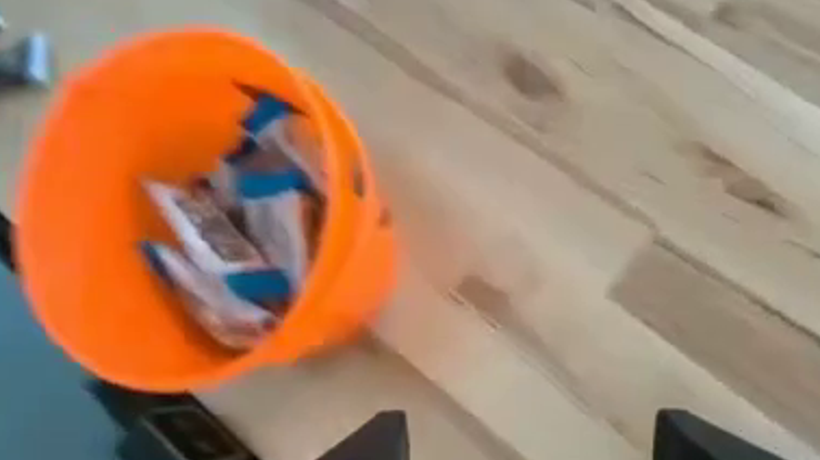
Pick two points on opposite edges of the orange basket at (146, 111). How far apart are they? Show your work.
True size ≈ 15.1 cm
Opposite edges: (20, 272), (361, 146)
Size in pixels = √((361 − 20)² + (272 − 146)²) = 364 px
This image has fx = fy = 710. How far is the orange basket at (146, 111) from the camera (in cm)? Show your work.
Depth = focal length × true size ÷ size in pixels = 710 × 15.1 ÷ 364 = 29.5 cm
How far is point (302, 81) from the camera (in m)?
0.270
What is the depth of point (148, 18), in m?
0.432
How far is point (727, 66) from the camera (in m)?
0.348
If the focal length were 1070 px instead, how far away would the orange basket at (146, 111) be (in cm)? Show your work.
Depth = focal length × true size ÷ size in pixels = 1070 × 15.1 ÷ 364 = 44.4 cm
